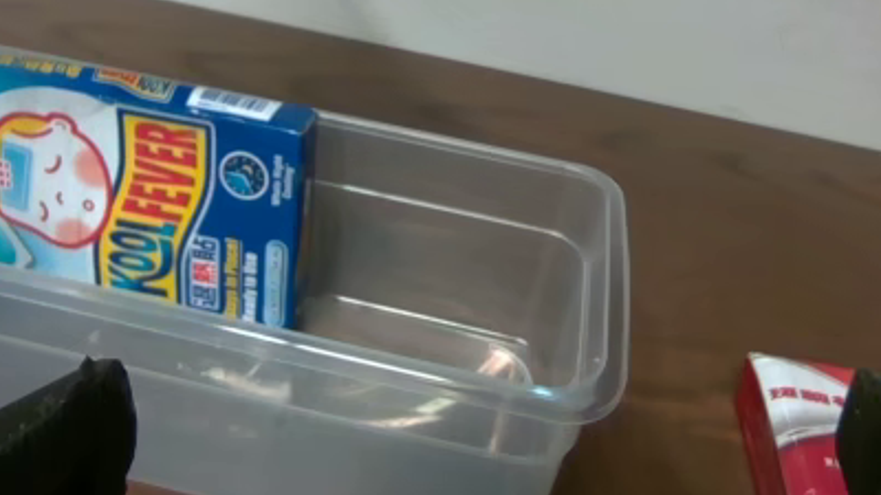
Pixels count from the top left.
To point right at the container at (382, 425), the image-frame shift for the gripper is down.
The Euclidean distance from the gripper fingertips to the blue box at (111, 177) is 0.246 m.
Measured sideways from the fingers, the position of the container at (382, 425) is 0.032 m to the left.
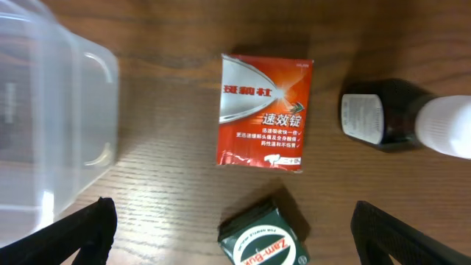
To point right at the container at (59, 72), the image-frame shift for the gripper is up.
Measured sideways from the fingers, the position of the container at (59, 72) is 0.153 m to the left.
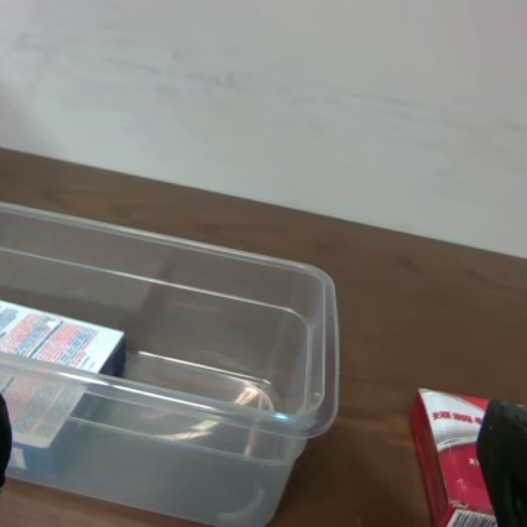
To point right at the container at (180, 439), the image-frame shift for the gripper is down.
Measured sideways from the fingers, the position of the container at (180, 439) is 0.029 m to the left.
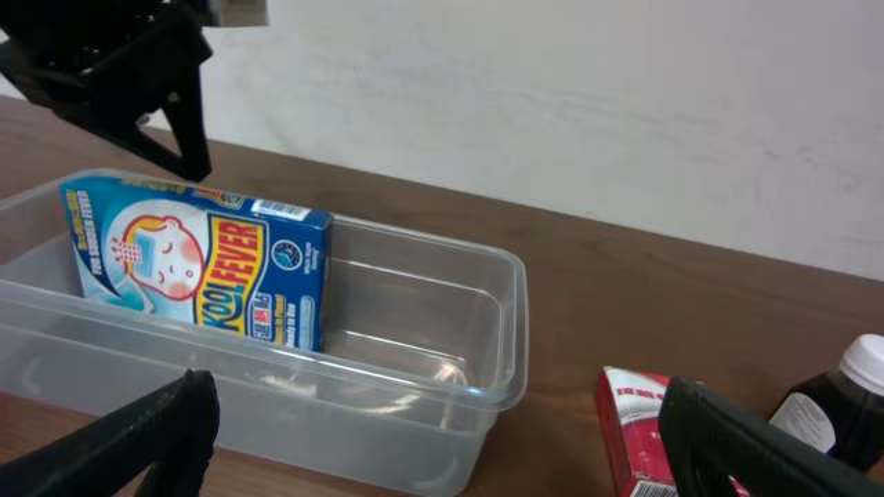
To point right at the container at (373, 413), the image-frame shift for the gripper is down.
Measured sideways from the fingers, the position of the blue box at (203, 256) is 0.152 m to the left.
